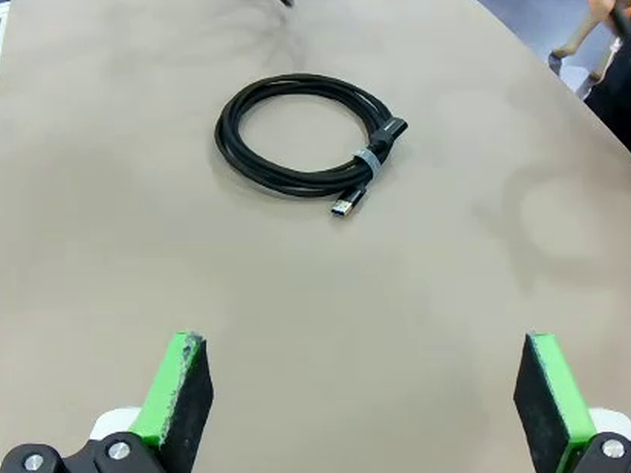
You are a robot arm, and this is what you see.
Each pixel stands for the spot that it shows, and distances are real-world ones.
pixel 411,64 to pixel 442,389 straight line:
35.7 centimetres
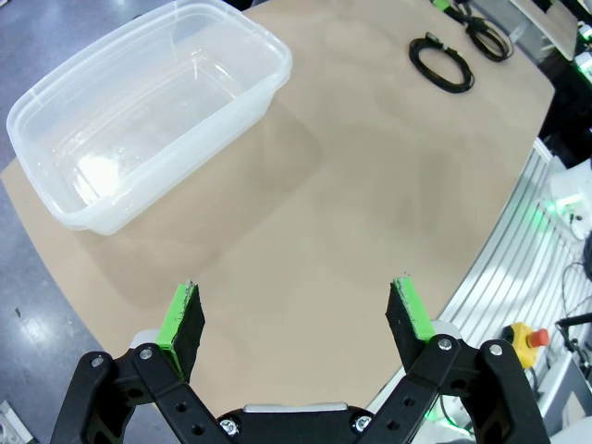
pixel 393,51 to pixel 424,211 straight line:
34.0 centimetres
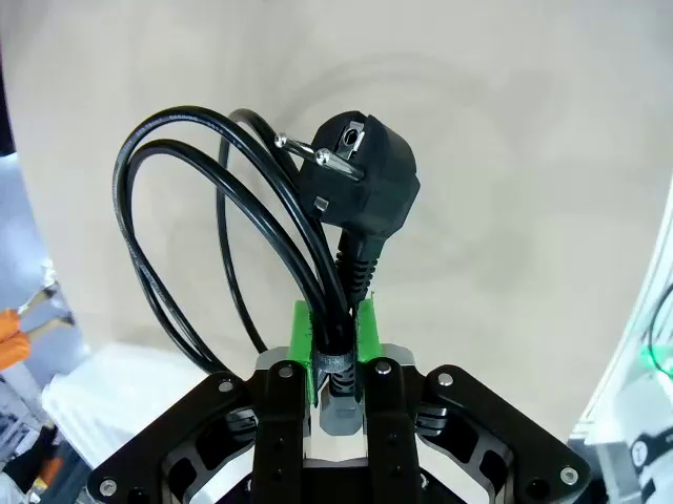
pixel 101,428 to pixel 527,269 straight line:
50.4 centimetres
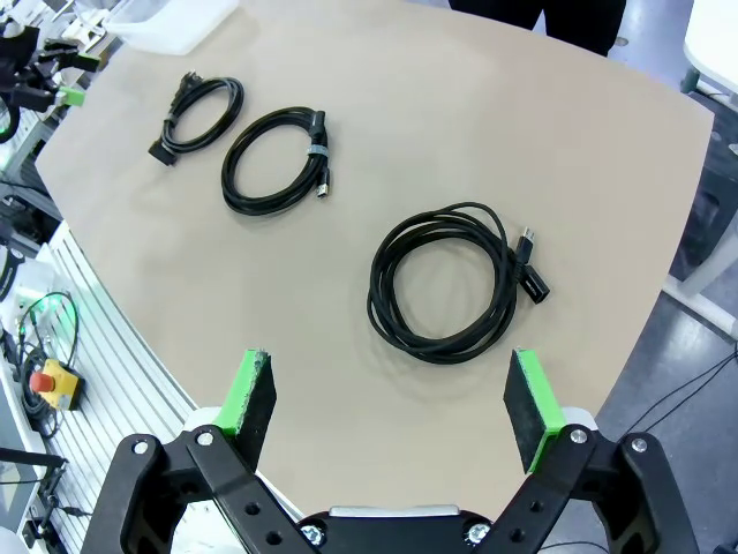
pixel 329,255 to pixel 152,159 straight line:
37.9 centimetres
